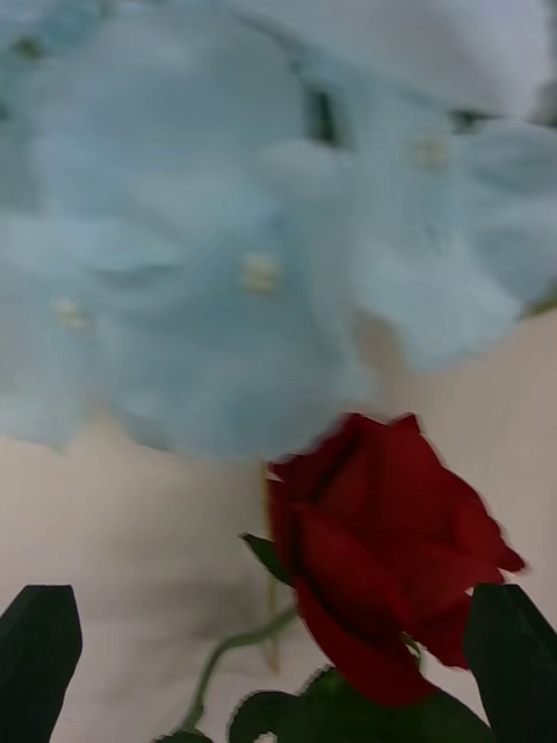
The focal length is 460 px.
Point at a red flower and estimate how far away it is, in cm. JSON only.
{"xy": [366, 538], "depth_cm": 13.3}
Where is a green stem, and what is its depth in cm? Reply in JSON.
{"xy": [196, 711], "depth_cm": 20.9}
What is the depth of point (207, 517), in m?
0.182
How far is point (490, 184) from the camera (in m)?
0.066
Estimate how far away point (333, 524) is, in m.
0.136
